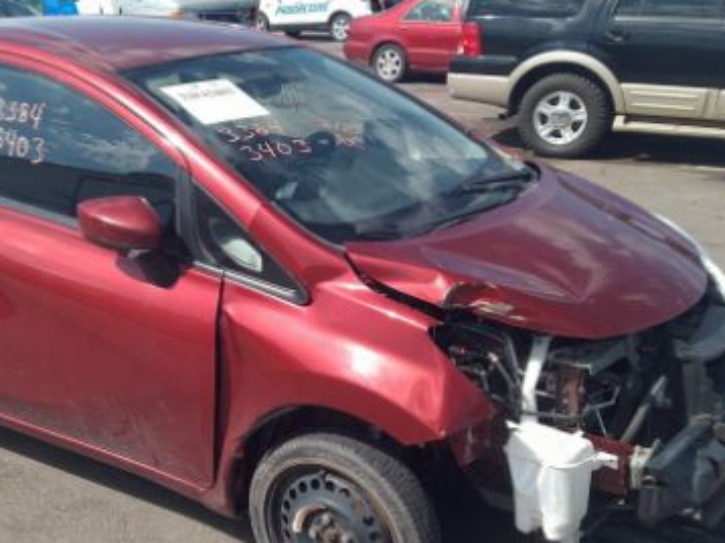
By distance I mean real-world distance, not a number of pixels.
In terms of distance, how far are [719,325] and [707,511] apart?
2.06 feet

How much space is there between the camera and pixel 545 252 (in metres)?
3.14

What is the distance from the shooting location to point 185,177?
3023 millimetres

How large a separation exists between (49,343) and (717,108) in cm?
763

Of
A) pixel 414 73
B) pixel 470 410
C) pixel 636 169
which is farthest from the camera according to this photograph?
pixel 414 73

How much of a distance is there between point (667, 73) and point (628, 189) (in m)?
1.41

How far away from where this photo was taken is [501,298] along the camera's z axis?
280 cm

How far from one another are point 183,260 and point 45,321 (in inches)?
23.9

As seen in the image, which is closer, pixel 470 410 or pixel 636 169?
pixel 470 410

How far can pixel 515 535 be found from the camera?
3.49 meters

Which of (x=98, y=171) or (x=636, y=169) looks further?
(x=636, y=169)

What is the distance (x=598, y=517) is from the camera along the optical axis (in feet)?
9.46

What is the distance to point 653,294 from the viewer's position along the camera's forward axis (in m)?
3.11

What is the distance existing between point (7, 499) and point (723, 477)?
8.14 feet

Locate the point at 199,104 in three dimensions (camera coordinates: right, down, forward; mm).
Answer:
(-542, -555, 3250)

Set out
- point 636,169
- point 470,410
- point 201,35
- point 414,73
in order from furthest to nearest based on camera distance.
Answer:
point 414,73
point 636,169
point 201,35
point 470,410

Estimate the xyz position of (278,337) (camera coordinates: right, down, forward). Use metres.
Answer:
(-0.24, 0.19, 2.85)

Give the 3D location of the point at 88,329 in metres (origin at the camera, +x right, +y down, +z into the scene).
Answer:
(-0.90, 0.19, 3.16)

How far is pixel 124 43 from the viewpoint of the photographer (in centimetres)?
354

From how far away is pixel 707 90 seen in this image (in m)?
9.34

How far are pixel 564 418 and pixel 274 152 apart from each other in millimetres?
1232

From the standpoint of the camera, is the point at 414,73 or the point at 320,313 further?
the point at 414,73

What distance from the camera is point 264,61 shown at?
148 inches
